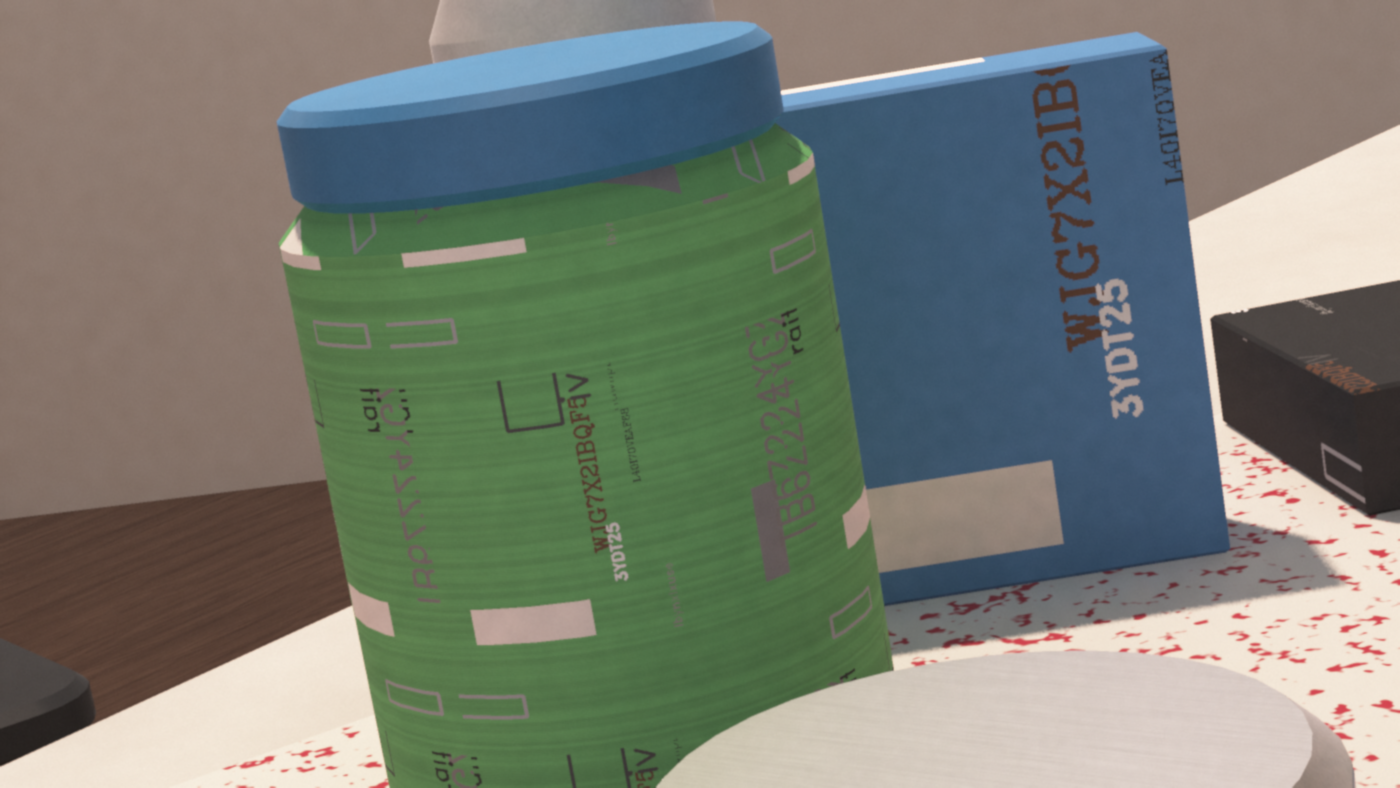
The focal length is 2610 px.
- In this picture, how far from the camera is the box located at <1018, 315>? No need to be exact. Don't use digits.
- Forty-seven centimetres.
- how far is point <992, 766> from the box located at <1018, 315> in real life
No need to be exact. Don't use digits.
- Eighteen centimetres.
- Let me know the depth of point <1257, 565>. No need to be exact. Don't use digits.
- Forty-seven centimetres.
- Tell me the distance from the camera to point <766, 484>. No need to be exact. Don't use digits.
- Thirty-eight centimetres.
- Need depth of the jar located at <579, 404> from the camera. No need to be exact. Don't use digits.
- Thirty-six centimetres.
- Is it point <67, 497> or point <992, 766> that's closer to the camera?
- Point <992, 766>.
- Point <561, 360> is less than 20 centimetres from camera, true?
- No.
